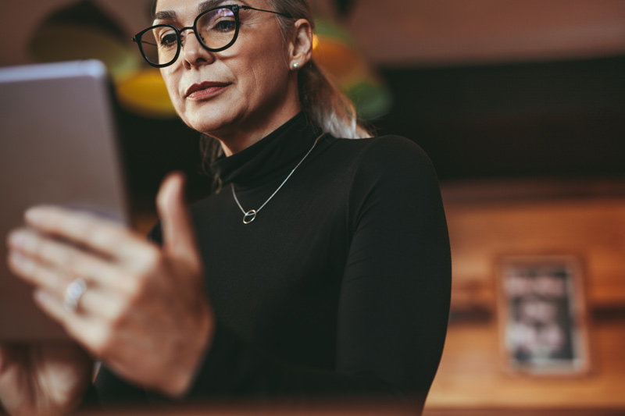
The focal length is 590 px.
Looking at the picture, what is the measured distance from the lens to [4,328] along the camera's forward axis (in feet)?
1.95

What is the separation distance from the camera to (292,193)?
3.41 ft

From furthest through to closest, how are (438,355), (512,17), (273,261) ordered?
(512,17), (273,261), (438,355)

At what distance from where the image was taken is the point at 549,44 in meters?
3.63

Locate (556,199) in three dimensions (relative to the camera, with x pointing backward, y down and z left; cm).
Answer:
(-425, -6, -177)

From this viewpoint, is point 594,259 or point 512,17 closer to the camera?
point 512,17

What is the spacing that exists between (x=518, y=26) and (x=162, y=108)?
2098 millimetres

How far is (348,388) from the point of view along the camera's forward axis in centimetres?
58

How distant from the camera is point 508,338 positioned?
4051mm

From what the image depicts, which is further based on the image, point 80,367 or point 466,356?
point 466,356

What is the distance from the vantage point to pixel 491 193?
433 cm

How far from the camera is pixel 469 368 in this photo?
407 cm

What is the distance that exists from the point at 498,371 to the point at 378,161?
3.57 metres

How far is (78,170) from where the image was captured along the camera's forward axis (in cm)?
52

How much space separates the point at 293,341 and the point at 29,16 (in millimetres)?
3038

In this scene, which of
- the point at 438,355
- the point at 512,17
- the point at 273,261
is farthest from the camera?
the point at 512,17

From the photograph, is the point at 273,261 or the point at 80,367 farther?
the point at 273,261

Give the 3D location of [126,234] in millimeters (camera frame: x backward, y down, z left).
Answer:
(-477, 22, 151)

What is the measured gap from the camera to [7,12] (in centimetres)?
312

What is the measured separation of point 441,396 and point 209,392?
3.89 meters

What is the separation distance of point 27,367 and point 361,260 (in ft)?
1.40

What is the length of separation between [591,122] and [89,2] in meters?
2.90

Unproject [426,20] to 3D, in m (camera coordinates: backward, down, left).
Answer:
(-3.37, -1.08, -0.66)
